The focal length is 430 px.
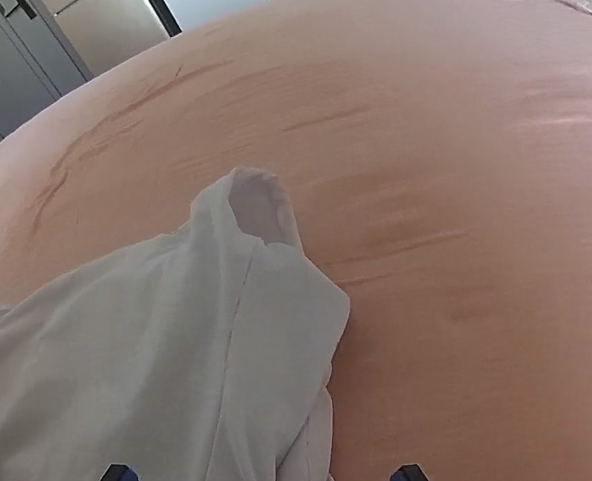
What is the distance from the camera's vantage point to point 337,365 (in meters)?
0.187

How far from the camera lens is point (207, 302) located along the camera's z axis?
6.80 inches

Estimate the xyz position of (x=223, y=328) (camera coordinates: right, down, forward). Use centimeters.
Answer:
(-2.8, 3.4, 16.1)

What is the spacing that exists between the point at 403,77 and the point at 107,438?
0.390 meters

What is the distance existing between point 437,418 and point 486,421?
2.0 centimetres

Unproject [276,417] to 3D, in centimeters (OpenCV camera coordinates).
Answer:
(-0.7, 6.2, 14.3)

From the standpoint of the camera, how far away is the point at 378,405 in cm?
16.5

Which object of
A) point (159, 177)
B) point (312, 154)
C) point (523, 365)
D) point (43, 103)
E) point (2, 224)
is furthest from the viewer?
point (43, 103)

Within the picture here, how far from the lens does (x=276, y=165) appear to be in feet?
1.109

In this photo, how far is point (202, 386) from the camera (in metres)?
0.151

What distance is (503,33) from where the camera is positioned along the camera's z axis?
43.3cm

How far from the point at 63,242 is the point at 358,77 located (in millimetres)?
339

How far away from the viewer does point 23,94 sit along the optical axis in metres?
2.313

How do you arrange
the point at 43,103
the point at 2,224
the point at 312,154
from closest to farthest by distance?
the point at 312,154, the point at 2,224, the point at 43,103

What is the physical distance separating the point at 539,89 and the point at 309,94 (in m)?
0.221

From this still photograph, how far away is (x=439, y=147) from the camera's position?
0.943 feet

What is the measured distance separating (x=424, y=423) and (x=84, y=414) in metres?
0.159

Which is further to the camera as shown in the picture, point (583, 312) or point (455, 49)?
point (455, 49)

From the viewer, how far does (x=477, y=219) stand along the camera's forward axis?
0.225 m

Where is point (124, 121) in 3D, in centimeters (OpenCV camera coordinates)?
(-25.3, -19.5, 61.1)

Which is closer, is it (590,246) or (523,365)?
(523,365)

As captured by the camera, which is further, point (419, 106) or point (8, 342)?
point (419, 106)

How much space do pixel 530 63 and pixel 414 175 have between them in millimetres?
228
